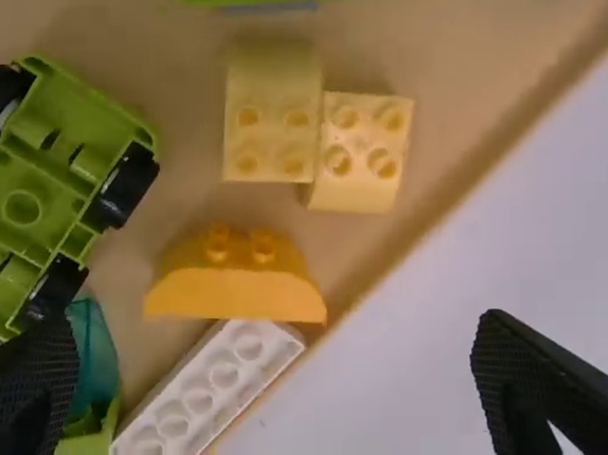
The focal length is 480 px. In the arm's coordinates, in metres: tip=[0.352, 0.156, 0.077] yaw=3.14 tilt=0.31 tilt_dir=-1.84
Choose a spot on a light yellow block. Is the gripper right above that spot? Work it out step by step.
Light yellow block: at (365, 128)
Spot straight below the gripper: (254, 210)
Offset right in the image ≈ 0.041 m
Offset up in the image ≈ 0.035 m
Image right, in the arm's axes = (cos(yaw), sin(yaw)) = (cos(3.14), sin(3.14)) = (-1.000, 0.002)
Image up, in the arm's axes = (-sin(yaw), cos(yaw)) = (-0.002, -1.000)
Move = offset right * image right + offset up * image up = 0.041 * (-1.000, 0.002) + 0.035 * (-0.002, -1.000) = (-0.041, -0.035) m
New position = tip + move = (0.352, 0.156) + (-0.041, -0.035) = (0.311, 0.121) m
Distance to move = sqrt((-0.041)^2 + (-0.035)^2) = 0.054 m
Lined up (within 0.02 m)? 0.054 >= 0.02, so no
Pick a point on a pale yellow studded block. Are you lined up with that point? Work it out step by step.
Pale yellow studded block: at (276, 76)
Spot straight below the gripper: (254, 210)
Offset right in the image ≈ 0.008 m
Offset up in the image ≈ 0.055 m
Image right, in the arm's axes = (cos(yaw), sin(yaw)) = (cos(3.14), sin(3.14)) = (-1.000, 0.002)
Image up, in the arm's axes = (-sin(yaw), cos(yaw)) = (-0.002, -1.000)
Move = offset right * image right + offset up * image up = 0.008 * (-1.000, 0.002) + 0.055 * (-0.002, -1.000) = (-0.008, -0.055) m
New position = tip + move = (0.352, 0.156) + (-0.008, -0.055) = (0.344, 0.101) m
Distance to move = sqrt((-0.008)^2 + (-0.055)^2) = 0.056 m
Lined up (within 0.02 m)? 0.056 >= 0.02, so no
